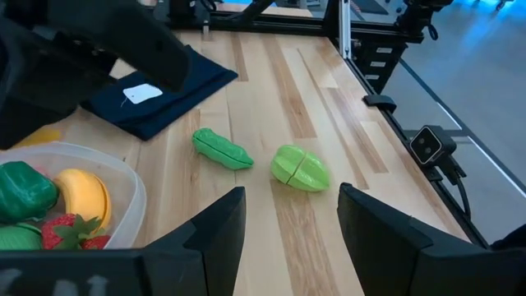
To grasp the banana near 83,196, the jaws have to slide left.
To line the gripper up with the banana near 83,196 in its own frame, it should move 0.187 metres left and 0.073 metres down.
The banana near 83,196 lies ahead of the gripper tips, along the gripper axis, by 0.128 metres.
